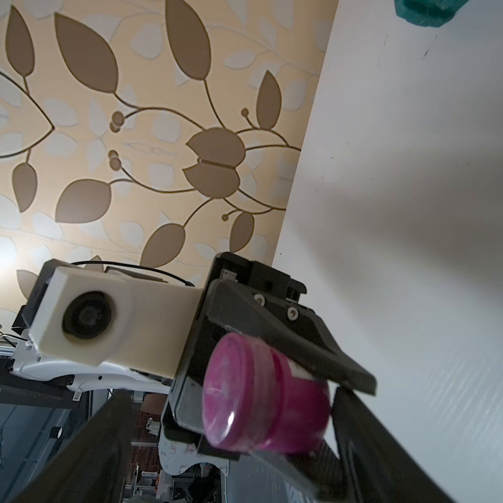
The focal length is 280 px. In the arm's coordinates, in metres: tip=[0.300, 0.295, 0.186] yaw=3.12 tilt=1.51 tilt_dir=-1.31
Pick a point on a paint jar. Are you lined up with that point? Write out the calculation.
Paint jar: at (299, 403)
Spot straight below the gripper: (228, 408)
Error right in the image: about 0.010 m
Error up in the image: about 0.000 m
Image right, in the arm's axes = (cos(yaw), sin(yaw)) = (cos(3.12), sin(3.12)) = (-1.000, 0.022)
Image up, in the arm's axes = (-sin(yaw), cos(yaw)) = (-0.022, -1.000)
Move = error right * image right + error up * image up = 0.010 * (-1.000, 0.022) + 0.000 * (-0.022, -1.000) = (-0.010, 0.000) m
Target = tip + move = (0.300, 0.295) + (-0.010, 0.000) = (0.290, 0.295) m
Distance to move = sqrt((-0.010)^2 + 0.000^2) = 0.010 m
Lined up (within 0.02 m)? 0.010 < 0.02, so yes
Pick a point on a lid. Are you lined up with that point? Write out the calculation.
Lid: at (227, 392)
Spot straight below the gripper: (228, 408)
Error right in the image: about 0.004 m
Error up in the image: about 0.004 m
Image right, in the arm's axes = (cos(yaw), sin(yaw)) = (cos(3.12), sin(3.12)) = (-1.000, 0.022)
Image up, in the arm's axes = (-sin(yaw), cos(yaw)) = (-0.022, -1.000)
Move = error right * image right + error up * image up = 0.004 * (-1.000, 0.022) + 0.004 * (-0.022, -1.000) = (-0.004, -0.004) m
Target = tip + move = (0.300, 0.295) + (-0.004, -0.004) = (0.296, 0.291) m
Distance to move = sqrt((-0.004)^2 + (-0.004)^2) = 0.006 m
Lined up (within 0.02 m)? 0.006 < 0.02, so yes
